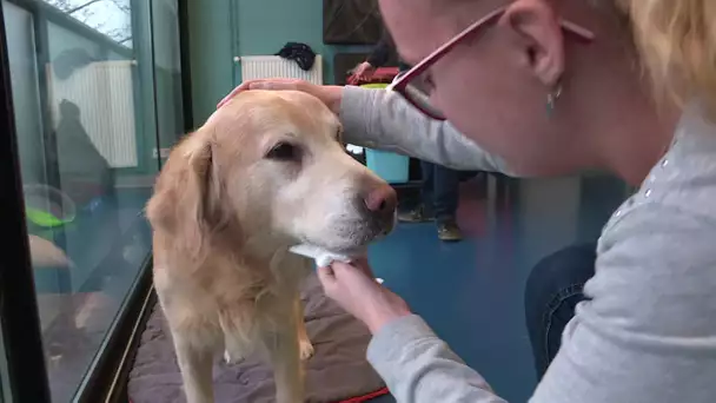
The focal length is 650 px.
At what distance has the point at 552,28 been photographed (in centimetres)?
54

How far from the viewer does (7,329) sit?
1.07 meters

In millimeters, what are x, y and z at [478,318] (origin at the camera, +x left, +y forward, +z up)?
(-380, 2049, -368)

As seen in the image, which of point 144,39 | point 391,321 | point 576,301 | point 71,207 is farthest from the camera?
point 144,39

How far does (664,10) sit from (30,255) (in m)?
1.00

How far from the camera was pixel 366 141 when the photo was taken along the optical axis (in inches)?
50.7

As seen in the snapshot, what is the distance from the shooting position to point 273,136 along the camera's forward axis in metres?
1.10

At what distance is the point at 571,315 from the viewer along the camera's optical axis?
1.06m

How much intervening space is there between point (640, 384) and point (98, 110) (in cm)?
211

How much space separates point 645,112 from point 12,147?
909mm

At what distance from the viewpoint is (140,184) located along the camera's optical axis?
2.86 m

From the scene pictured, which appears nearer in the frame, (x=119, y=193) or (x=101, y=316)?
(x=101, y=316)

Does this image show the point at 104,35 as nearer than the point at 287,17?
Yes

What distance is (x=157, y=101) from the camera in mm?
3354

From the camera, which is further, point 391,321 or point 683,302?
point 391,321

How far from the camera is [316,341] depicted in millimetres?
1828

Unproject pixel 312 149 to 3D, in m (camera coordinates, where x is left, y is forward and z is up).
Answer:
(0.08, 1.11, 0.09)

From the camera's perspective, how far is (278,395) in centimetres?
137

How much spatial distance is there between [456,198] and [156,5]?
2003mm

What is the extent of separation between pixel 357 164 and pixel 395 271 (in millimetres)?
1461

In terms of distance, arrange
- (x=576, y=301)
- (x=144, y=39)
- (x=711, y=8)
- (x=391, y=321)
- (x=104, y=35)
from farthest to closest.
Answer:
(x=144, y=39), (x=104, y=35), (x=576, y=301), (x=391, y=321), (x=711, y=8)

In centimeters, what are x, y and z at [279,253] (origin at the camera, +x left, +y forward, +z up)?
(14, 119, -10)

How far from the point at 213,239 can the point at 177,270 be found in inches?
4.0
